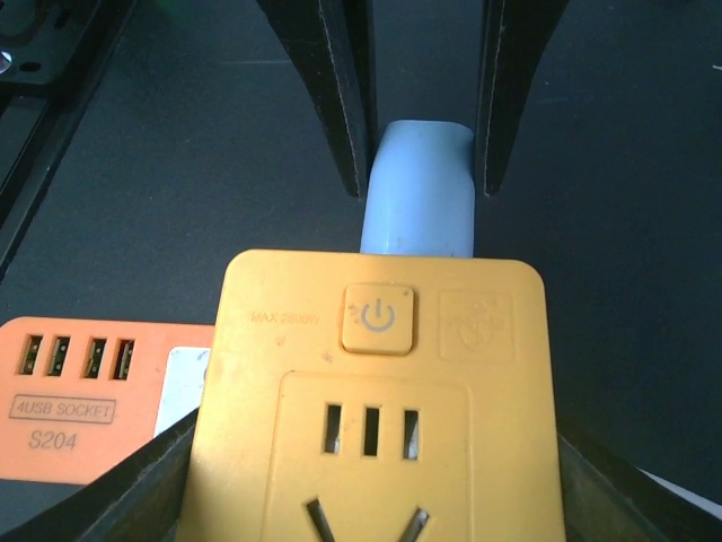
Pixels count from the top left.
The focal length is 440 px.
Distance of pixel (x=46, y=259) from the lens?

19.1 centimetres

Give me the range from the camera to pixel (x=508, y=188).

19.4 centimetres

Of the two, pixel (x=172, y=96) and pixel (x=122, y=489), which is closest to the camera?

pixel (x=122, y=489)

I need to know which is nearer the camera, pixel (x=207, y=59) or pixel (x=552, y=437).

pixel (x=552, y=437)

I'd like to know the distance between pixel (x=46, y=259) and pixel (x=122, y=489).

16.9 centimetres

